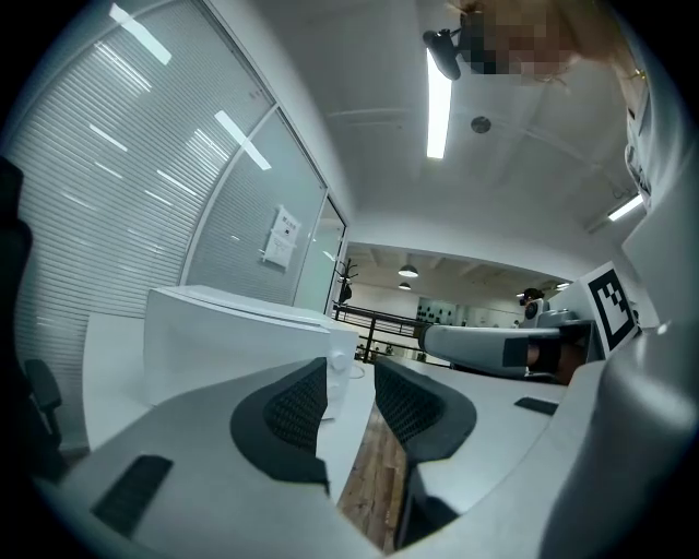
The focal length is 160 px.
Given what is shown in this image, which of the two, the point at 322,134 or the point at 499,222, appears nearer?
the point at 322,134

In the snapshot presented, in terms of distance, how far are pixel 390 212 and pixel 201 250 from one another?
2667mm

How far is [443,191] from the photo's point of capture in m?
2.519

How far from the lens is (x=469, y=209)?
2.333 meters

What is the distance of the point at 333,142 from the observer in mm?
1745

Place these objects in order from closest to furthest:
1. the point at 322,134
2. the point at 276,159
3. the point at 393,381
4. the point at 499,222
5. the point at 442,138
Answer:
the point at 393,381
the point at 276,159
the point at 442,138
the point at 322,134
the point at 499,222

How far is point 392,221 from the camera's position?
264.6 centimetres

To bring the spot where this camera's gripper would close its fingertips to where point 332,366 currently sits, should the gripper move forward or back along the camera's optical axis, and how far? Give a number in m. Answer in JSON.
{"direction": "forward", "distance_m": 0.230}

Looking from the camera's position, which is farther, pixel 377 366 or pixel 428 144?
pixel 428 144

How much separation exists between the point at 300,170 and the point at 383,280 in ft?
12.570

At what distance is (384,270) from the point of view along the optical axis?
15.750ft

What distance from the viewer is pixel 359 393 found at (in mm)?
522

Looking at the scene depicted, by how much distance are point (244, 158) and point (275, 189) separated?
35.0 cm

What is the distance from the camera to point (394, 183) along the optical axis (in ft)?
9.174

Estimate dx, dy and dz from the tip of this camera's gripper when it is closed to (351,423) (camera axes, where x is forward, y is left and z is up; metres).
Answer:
(0.233, 0.008, -0.325)

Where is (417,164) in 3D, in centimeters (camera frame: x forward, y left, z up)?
(226.8, -107.8, 183.0)

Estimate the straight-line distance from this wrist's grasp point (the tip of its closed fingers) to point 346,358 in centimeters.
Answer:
29.2

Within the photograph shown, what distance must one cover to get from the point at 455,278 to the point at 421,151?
3730 millimetres

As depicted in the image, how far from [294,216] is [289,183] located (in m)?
0.296

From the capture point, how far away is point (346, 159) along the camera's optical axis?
85.35 inches

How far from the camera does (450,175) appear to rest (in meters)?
2.283

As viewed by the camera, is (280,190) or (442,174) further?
(442,174)

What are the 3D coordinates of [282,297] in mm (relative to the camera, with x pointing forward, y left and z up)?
(1448, 636, -193)

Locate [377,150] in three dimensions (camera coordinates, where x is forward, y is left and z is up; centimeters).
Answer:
(222.3, -41.3, 201.4)

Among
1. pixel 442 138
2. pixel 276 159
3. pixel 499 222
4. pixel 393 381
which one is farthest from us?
pixel 499 222

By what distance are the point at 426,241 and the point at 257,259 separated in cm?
231.1

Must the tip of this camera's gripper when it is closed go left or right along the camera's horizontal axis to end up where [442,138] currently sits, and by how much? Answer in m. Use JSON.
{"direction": "right", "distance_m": 0.922}
